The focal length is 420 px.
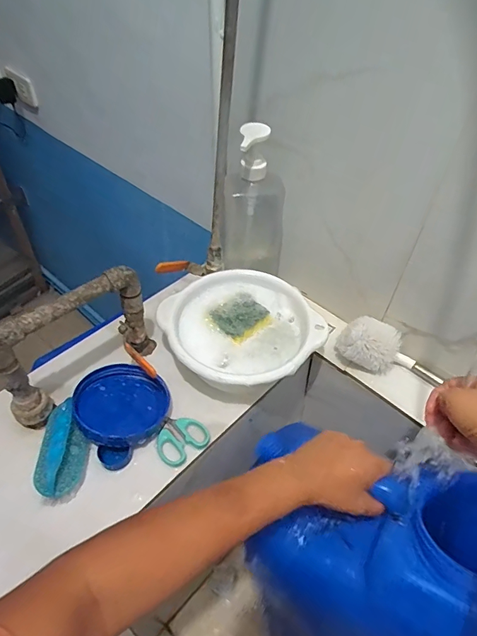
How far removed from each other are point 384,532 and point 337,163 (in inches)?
18.78

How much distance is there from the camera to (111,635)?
0.984 ft

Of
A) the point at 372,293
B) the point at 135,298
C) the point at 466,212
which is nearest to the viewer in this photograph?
the point at 466,212

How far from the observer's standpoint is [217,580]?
0.78 meters

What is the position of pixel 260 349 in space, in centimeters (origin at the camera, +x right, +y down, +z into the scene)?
(3.1, 4.5, 58.2)

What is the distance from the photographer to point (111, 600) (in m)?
0.30

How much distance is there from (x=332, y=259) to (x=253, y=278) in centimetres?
12.6

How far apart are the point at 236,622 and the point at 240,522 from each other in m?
0.53

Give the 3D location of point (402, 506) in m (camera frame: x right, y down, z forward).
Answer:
(0.176, 0.203, 0.446)

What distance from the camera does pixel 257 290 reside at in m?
0.65

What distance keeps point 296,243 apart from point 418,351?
0.25 meters

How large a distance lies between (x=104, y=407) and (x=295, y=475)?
284 millimetres

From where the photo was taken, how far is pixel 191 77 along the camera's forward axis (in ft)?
3.67

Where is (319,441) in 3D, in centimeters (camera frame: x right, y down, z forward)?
(8.8, 13.5, 45.2)

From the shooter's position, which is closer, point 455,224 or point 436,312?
point 455,224

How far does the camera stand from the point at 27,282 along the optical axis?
180.8cm

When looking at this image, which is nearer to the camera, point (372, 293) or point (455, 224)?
point (455, 224)

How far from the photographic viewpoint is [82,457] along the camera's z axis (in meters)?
0.51

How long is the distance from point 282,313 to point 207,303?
11.5cm

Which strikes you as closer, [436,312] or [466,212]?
[466,212]

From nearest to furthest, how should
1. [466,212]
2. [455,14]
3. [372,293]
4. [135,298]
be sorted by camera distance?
1. [455,14]
2. [466,212]
3. [135,298]
4. [372,293]

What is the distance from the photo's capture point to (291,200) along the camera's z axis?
25.82 inches

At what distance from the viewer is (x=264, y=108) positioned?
592 mm
